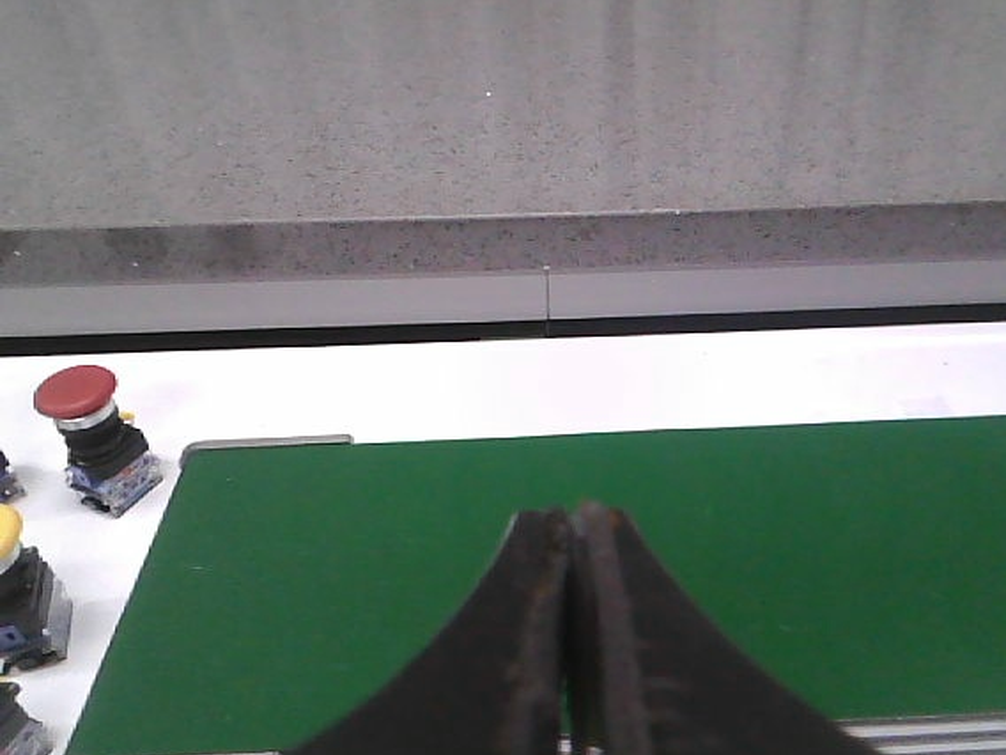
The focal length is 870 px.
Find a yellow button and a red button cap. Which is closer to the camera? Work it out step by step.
Yellow button: pixel (9, 518), depth ≈ 37.0 cm
Red button cap: pixel (77, 390), depth ≈ 43.4 cm
Comparison: 37.0 < 43.4
Closer to the camera: yellow button
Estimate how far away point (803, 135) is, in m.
0.605
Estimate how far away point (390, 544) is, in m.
0.365
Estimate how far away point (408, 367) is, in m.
0.564
